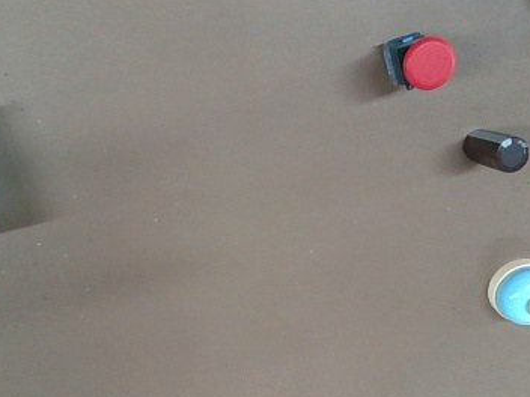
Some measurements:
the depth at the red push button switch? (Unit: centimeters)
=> 43.4 centimeters
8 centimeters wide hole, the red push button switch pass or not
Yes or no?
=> yes
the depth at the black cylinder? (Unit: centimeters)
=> 47.3 centimeters
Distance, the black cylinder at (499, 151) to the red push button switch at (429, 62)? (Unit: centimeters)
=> 10.0 centimeters
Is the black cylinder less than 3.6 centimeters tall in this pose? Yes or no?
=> no
